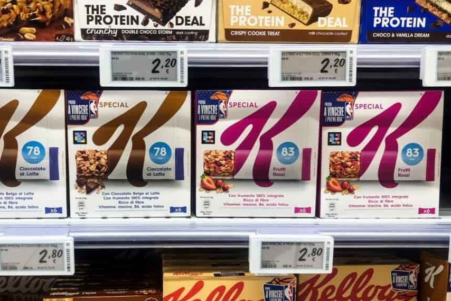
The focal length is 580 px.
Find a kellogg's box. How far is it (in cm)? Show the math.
Pixel: (256, 153)
Opposite edges: (240, 216), (272, 91)
Size in the image = sqrt((272 - 240)^2 + (216 - 91)^2) = 129 px
Physical size ≈ 13.2 cm
Distance from the camera = focal length * physical size / size in the image = 580 * 13.2 / 129 = 59.3 cm
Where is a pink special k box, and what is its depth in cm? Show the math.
Pixel: (380, 154)
Opposite edges: (354, 217), (406, 91)
Size in the image = sqrt((406 - 354)^2 + (217 - 91)^2) = 136 px
Physical size ≈ 14.0 cm
Distance from the camera = focal length * physical size / size in the image = 580 * 14.0 / 136 = 59.7 cm
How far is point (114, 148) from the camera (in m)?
0.59
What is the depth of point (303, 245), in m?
0.56
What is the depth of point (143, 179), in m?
0.60
